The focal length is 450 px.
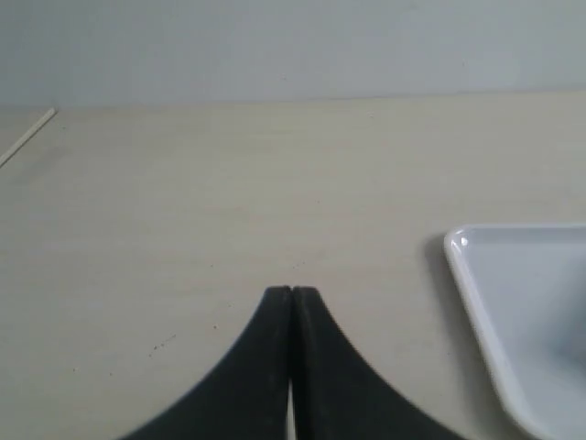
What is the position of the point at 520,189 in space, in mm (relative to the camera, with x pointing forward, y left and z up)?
(456, -230, 10)

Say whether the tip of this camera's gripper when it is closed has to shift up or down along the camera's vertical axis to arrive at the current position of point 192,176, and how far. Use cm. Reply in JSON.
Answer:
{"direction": "up", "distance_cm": 5.8}

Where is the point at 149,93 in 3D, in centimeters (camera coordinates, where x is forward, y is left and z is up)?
(65.5, 20.5, 15.3)

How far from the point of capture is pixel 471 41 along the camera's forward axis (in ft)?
2.029

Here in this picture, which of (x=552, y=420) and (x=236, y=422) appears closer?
(x=236, y=422)

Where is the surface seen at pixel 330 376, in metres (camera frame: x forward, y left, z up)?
(0.076, -0.007, -0.030)

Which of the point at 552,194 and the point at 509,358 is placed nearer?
the point at 509,358

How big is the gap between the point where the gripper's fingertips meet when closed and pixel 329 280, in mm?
248

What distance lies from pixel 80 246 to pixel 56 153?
202 millimetres

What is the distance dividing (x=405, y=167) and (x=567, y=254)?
18.1 cm

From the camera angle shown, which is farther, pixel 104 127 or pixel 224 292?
pixel 104 127

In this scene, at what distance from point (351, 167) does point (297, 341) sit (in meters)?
0.422

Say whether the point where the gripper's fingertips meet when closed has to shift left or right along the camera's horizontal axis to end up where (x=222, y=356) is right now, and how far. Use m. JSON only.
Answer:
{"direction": "left", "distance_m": 0.049}

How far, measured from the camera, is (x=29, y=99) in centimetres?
66.0

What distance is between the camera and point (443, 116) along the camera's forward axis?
0.601 m

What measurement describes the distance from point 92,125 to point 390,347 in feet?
1.672

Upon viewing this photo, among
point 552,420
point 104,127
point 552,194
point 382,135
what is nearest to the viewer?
point 552,420

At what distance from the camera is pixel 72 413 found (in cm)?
28.2

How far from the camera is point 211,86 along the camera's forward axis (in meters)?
0.648

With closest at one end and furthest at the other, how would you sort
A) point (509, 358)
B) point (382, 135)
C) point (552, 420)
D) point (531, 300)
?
point (552, 420)
point (509, 358)
point (531, 300)
point (382, 135)

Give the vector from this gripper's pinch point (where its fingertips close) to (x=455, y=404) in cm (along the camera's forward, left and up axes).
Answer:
(15.6, -9.8, -9.2)

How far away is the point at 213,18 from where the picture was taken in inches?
23.30

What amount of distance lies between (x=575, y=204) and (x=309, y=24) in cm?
38.0

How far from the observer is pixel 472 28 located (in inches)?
23.95

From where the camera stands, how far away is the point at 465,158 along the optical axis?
0.511 m

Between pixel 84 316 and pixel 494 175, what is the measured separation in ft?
1.352

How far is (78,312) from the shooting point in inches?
13.74
